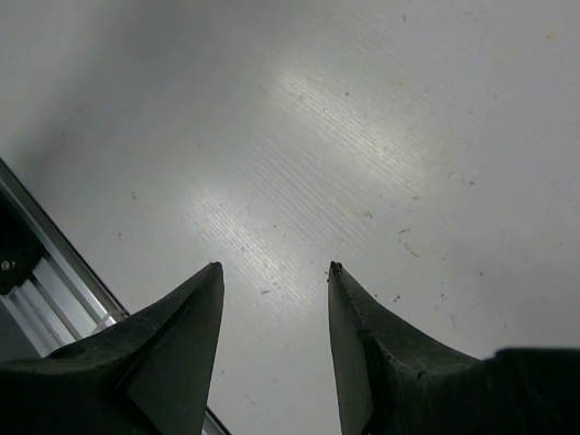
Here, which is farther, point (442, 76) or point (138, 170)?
point (138, 170)

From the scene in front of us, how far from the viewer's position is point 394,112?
0.348 metres

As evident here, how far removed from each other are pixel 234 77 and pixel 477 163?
223 mm

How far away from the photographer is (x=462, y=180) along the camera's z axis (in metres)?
0.326

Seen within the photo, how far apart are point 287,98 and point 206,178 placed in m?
0.103

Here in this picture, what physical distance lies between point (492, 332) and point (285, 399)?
169 mm

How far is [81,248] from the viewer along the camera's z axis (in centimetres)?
43.5

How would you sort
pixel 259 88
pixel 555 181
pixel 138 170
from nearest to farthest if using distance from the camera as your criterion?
pixel 555 181
pixel 259 88
pixel 138 170

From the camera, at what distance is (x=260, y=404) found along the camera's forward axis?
0.358m

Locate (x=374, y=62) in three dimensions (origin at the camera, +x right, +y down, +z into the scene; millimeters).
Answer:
(70, -128, 358)

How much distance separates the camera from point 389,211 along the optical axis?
0.341 meters

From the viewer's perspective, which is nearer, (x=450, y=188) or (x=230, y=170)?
(x=450, y=188)

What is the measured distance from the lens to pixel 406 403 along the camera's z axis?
4.7 cm

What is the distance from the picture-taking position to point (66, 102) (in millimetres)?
463

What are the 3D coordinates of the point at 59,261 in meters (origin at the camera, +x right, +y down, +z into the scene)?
(-0.235, 0.045, 0.439)

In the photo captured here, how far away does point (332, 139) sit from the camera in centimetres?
36.2

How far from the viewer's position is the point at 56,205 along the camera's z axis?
0.451m

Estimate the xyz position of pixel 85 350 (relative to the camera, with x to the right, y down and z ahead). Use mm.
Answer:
(-37, 24, 77)

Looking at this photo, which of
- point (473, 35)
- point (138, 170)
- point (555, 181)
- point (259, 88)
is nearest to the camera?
point (555, 181)

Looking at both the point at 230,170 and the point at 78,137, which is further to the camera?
the point at 78,137

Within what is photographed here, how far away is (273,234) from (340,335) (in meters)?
0.265

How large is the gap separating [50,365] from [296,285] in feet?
0.982

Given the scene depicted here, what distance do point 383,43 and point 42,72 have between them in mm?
374
